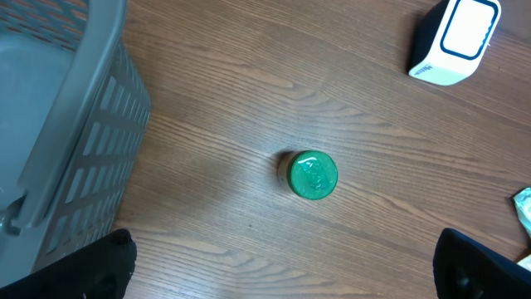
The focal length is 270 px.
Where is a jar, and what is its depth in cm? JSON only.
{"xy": [313, 174], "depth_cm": 35.3}
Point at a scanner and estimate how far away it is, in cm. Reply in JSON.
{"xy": [456, 37], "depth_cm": 41.1}
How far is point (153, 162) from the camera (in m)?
0.403
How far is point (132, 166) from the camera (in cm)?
36.0
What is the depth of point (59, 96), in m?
0.147
